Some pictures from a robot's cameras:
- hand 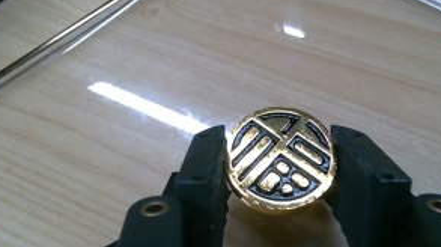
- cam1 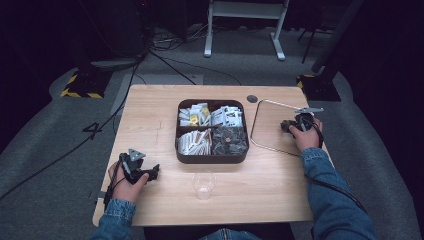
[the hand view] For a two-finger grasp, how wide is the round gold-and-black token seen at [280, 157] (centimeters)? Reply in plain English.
Close to 2.8 centimeters.
